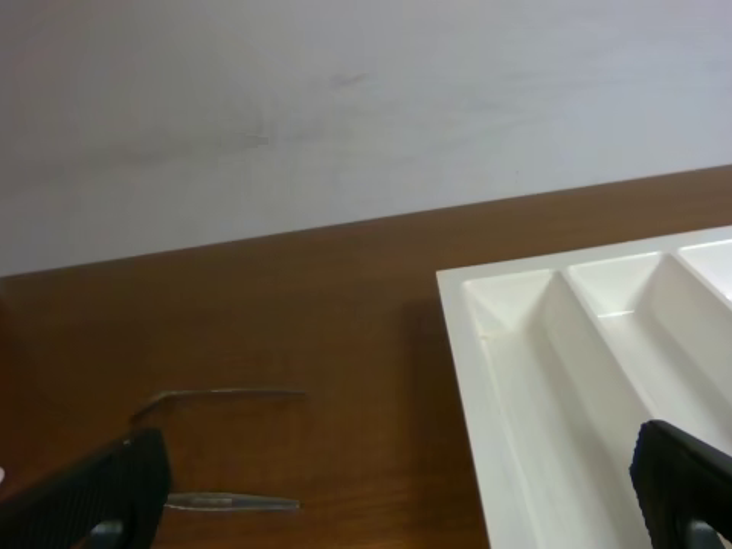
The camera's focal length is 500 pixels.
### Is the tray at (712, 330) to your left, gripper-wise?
no

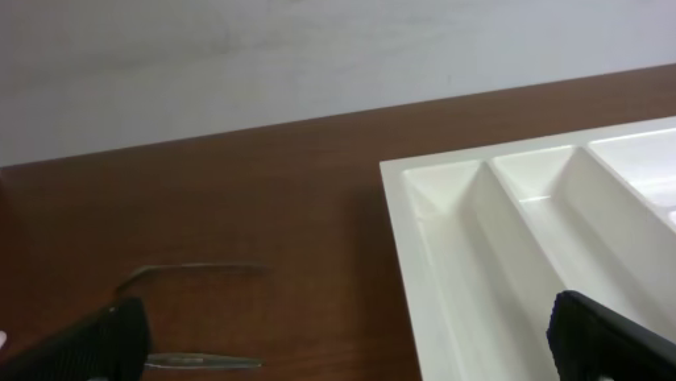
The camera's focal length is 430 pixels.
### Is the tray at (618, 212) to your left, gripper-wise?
no

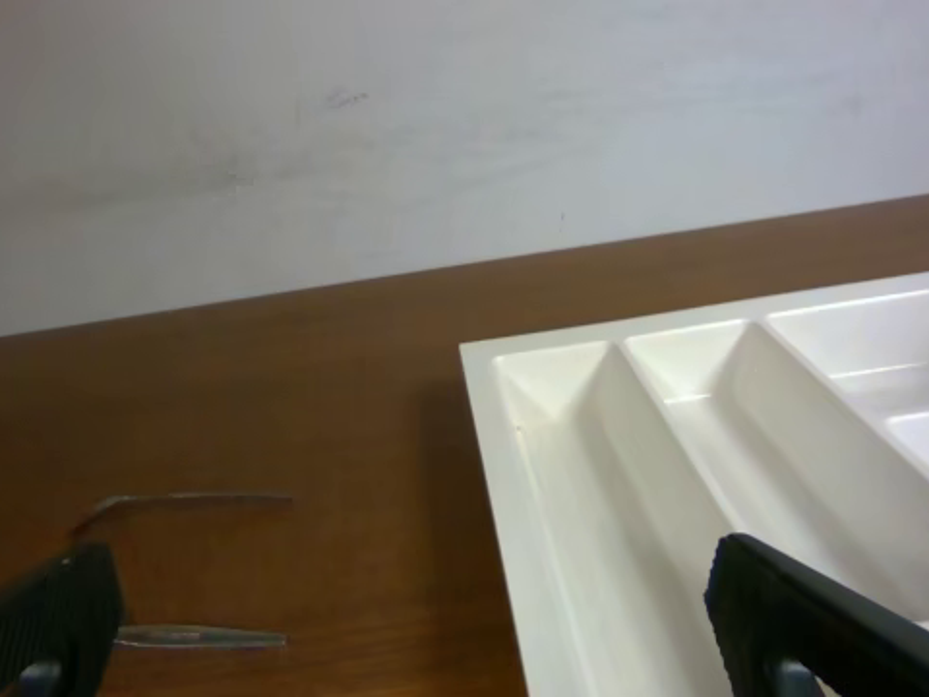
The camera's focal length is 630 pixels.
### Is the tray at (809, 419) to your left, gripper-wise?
no

